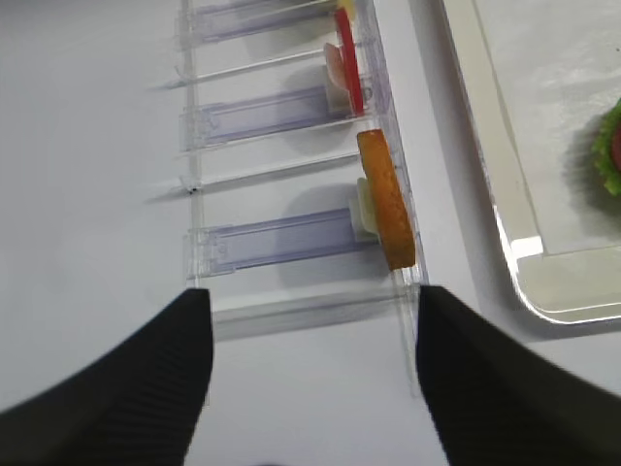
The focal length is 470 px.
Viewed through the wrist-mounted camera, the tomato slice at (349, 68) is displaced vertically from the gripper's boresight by 1.6 in up.
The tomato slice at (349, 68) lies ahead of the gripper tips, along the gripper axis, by 10.2 in.
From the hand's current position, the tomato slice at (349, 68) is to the right.
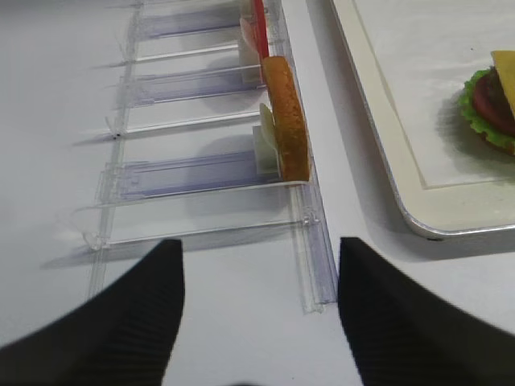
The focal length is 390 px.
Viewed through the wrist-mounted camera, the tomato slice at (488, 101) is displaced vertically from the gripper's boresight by 0.3 in up.
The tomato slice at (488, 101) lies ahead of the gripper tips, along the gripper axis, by 8.4 in.
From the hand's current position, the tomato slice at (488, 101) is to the right.
